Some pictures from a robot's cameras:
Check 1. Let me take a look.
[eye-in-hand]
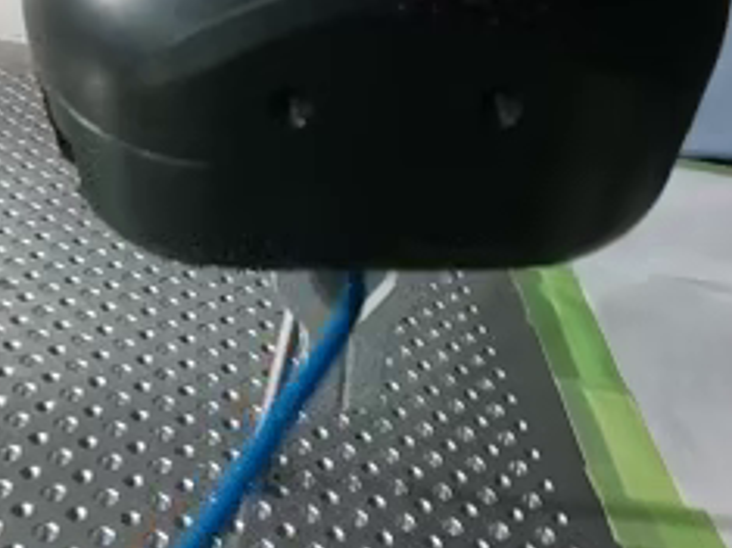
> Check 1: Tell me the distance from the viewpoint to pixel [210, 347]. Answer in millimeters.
The camera's distance to pixel [210, 347] comes out to 451 mm.
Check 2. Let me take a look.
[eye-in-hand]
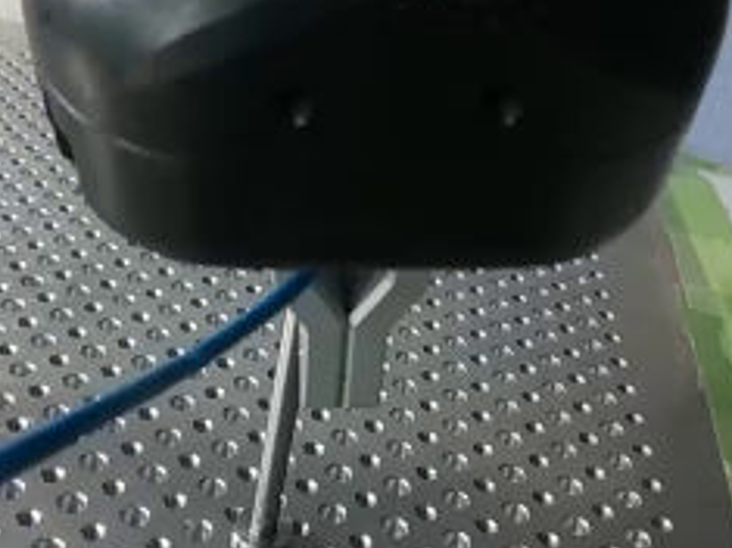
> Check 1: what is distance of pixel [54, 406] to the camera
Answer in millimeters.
The distance from the camera to pixel [54, 406] is 389 mm.
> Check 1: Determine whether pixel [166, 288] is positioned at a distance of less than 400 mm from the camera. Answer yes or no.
No.
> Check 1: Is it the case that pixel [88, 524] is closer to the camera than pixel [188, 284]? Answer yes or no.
Yes.
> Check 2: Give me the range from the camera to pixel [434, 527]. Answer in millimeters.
Relative to the camera, pixel [434, 527] sits at a depth of 304 mm.
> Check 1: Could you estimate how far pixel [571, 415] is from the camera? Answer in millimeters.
The camera's distance to pixel [571, 415] comes out to 474 mm.
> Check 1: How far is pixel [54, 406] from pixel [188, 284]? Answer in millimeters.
A string stretched from pixel [54, 406] to pixel [188, 284] would measure 122 mm.
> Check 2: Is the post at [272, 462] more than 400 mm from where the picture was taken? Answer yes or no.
No.
